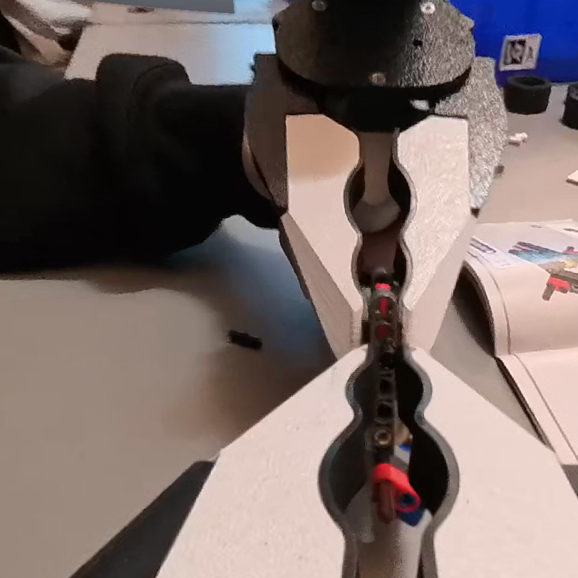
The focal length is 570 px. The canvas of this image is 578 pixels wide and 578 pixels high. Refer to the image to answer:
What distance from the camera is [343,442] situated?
0.315 feet

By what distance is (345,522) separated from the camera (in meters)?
0.196

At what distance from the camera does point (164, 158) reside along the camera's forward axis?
321mm

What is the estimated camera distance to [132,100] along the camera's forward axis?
0.327 meters

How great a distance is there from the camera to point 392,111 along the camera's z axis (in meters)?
0.222

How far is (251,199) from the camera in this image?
31.9cm

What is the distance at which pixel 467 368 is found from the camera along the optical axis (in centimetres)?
26.2

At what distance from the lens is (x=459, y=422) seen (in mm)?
97

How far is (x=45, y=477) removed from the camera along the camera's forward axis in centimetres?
22.8
